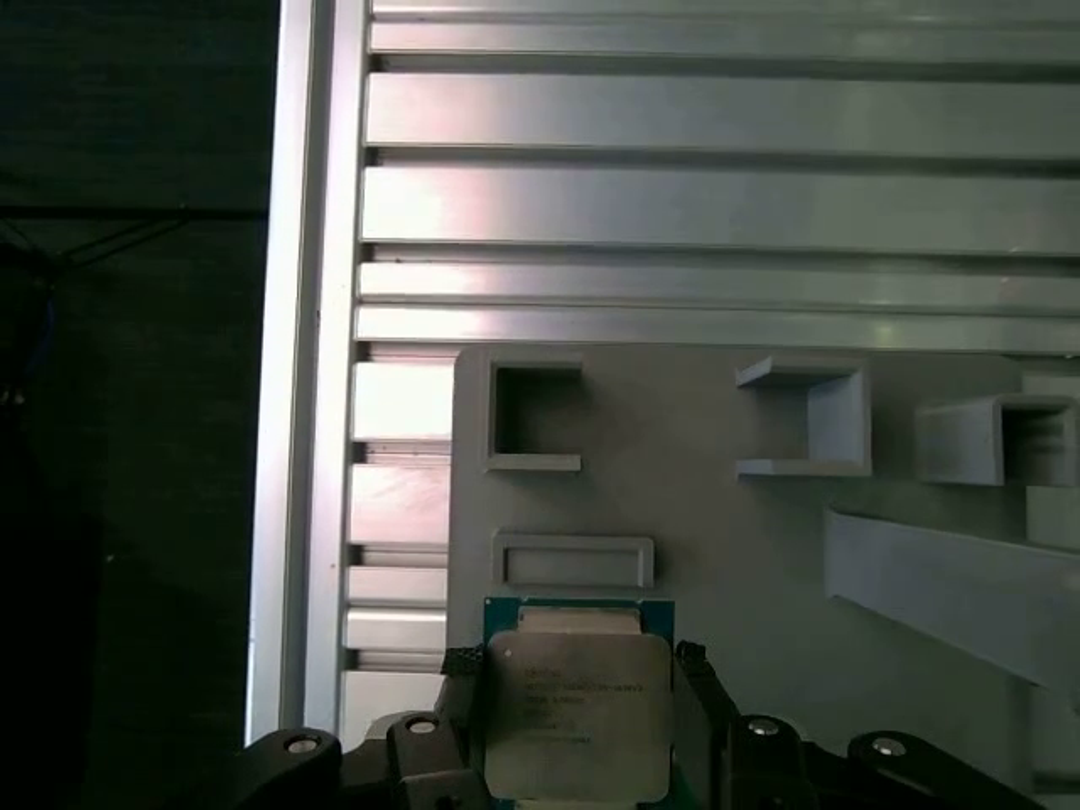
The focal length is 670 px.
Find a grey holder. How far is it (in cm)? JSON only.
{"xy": [999, 439], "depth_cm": 21.4}
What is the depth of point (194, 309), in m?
1.127
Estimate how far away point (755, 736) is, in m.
0.107
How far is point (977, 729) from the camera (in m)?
0.247
